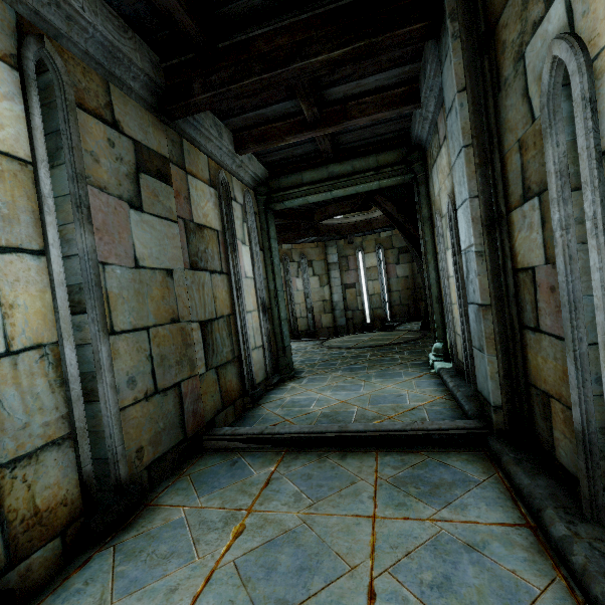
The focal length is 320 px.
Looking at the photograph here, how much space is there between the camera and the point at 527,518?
204 centimetres

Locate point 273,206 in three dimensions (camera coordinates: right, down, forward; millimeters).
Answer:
(-615, -2032, 6852)

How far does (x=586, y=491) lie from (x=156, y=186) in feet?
14.1

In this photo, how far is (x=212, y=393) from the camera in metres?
4.05

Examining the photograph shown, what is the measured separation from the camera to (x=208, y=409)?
391cm

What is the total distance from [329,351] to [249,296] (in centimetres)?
438

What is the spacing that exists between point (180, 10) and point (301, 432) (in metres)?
4.10

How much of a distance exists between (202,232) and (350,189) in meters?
3.36

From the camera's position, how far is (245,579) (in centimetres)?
181

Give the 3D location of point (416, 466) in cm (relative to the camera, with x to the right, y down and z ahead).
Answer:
(99, 142, 277)

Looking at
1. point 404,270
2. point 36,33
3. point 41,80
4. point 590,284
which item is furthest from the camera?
point 404,270

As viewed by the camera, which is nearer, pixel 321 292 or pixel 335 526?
pixel 335 526

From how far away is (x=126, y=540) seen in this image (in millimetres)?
2260

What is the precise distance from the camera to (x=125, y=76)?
3186mm

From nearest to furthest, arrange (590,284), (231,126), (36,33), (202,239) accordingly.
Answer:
(590,284) < (36,33) < (202,239) < (231,126)

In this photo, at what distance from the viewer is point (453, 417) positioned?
3.70 m

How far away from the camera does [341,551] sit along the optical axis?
6.37 ft

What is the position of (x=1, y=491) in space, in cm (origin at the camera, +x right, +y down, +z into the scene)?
(-173, 109, 179)

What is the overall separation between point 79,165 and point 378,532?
3463 mm

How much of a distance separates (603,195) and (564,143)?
449 mm

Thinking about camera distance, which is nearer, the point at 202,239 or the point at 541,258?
the point at 541,258

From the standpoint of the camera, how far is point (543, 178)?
1979 millimetres

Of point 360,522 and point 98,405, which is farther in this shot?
point 98,405
